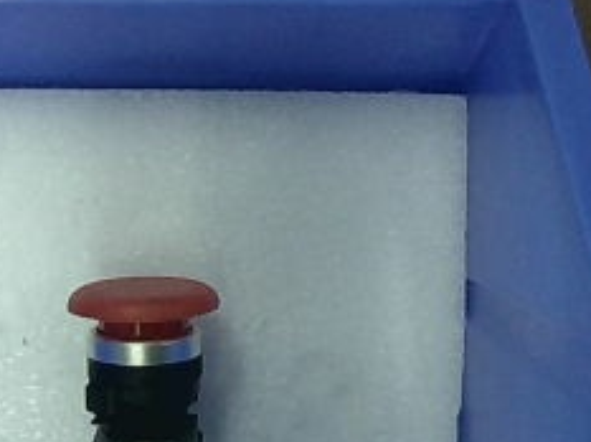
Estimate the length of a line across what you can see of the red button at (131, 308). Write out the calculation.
True size ≈ 3.6 cm
Edge pixels: (69, 308), (216, 308)
Size in the image = 216 - 69 = 147 px
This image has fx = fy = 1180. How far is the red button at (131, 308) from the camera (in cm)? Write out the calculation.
Depth = focal length * true size / size in the image = 1180 * 3.6 / 147 = 28.9 cm
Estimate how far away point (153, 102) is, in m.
0.31
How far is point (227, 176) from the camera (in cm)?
31.4
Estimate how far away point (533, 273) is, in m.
0.26
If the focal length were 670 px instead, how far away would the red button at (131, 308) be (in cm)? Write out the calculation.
Depth = focal length * true size / size in the image = 670 * 3.6 / 147 = 16.4 cm
